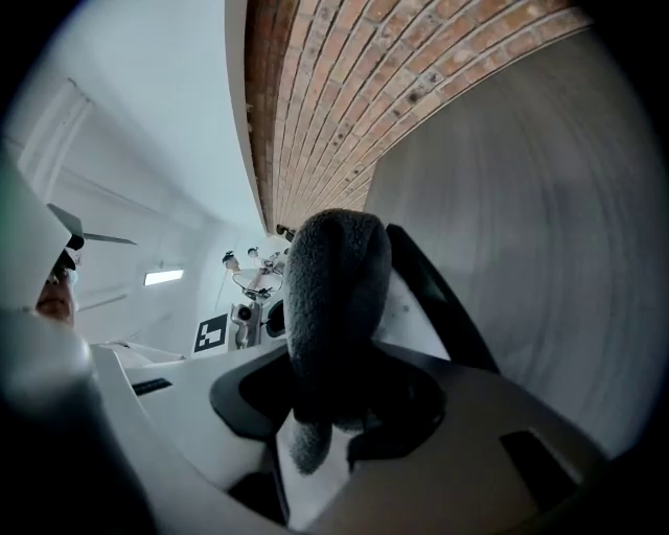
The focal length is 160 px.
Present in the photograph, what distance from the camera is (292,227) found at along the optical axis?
8.605 feet

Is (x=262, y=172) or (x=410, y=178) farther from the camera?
(x=262, y=172)

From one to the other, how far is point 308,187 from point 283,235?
6.890ft

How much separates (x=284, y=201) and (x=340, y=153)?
1051 mm

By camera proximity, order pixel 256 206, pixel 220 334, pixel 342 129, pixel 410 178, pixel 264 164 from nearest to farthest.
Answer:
pixel 220 334 → pixel 410 178 → pixel 342 129 → pixel 264 164 → pixel 256 206

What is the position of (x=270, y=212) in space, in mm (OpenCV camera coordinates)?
(-918, -759, 2191)

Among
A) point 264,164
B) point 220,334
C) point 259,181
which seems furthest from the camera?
point 259,181

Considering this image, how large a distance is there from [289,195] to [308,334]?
1623 millimetres

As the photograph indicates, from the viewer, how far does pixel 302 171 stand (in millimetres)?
1013

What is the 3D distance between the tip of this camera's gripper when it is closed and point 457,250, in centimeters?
26.6

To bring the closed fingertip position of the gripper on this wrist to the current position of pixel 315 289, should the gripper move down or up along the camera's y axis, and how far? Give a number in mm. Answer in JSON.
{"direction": "up", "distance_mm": 41}

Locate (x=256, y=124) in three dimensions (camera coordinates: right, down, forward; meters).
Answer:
(-0.416, -0.766, 0.652)

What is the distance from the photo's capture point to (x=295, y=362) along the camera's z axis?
7.2cm

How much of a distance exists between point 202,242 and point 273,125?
3988 mm

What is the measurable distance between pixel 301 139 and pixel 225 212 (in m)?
2.492

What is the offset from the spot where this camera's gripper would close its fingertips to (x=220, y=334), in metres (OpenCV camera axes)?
(-0.137, 0.038, 0.061)

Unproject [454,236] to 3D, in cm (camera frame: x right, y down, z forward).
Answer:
(22.0, -4.9, 24.3)

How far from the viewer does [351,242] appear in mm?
80

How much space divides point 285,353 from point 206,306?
4815mm

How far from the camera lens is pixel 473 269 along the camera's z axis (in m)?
0.197

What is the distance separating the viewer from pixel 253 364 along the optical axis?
61 millimetres

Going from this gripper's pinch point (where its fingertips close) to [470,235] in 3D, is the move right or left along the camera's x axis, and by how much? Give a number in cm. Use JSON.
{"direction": "right", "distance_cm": 23.8}

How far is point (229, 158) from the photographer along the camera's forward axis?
821 millimetres

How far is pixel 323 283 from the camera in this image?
7.5cm

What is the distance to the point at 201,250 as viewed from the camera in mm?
3310

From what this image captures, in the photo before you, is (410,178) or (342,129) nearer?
(410,178)

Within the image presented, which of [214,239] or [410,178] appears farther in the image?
[214,239]
